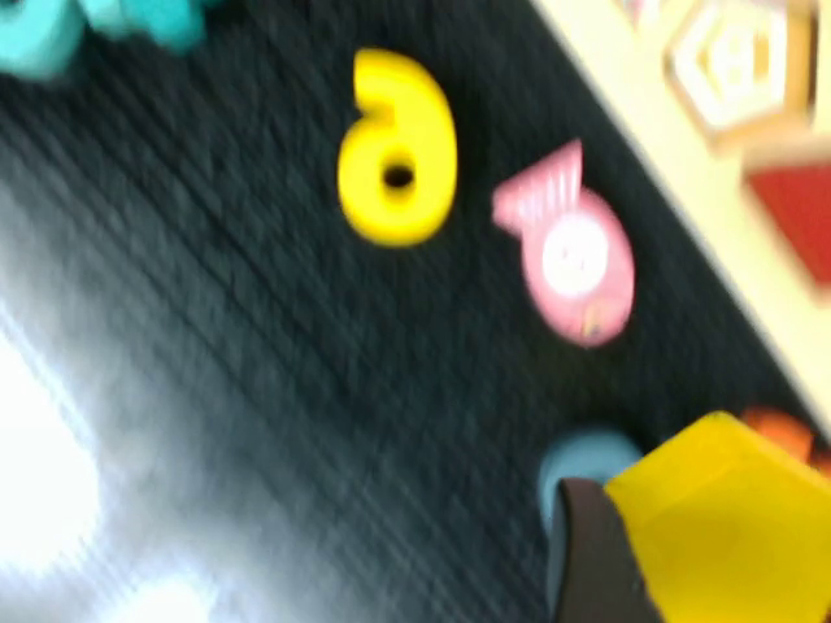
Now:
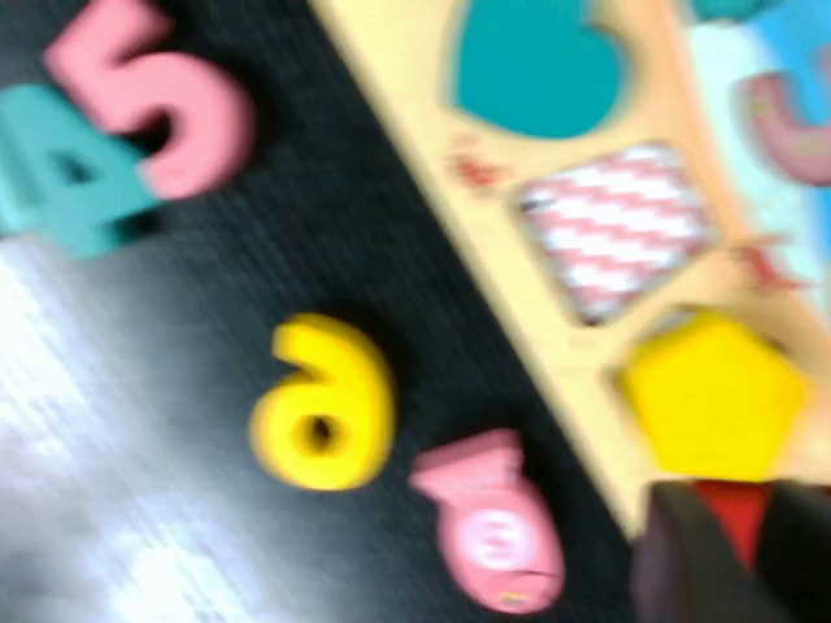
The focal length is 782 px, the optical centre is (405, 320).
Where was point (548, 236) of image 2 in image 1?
out of view
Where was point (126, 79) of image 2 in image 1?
out of view
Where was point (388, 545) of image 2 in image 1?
[473, 304]
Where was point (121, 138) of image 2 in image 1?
out of view
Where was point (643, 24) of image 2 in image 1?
out of view
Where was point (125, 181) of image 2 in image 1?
out of view
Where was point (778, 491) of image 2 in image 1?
on the gripper
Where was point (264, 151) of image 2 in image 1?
out of view
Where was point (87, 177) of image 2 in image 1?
out of view
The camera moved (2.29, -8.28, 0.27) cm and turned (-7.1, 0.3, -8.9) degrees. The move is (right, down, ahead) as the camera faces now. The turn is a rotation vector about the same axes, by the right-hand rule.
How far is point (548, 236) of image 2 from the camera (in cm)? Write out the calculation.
Same point in image 1: out of view, so can't triangulate
Estimated depth ≈ 17.0 cm
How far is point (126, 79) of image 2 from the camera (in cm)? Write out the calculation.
Same point in image 1: out of view, so can't triangulate
Estimated depth ≈ 16.5 cm
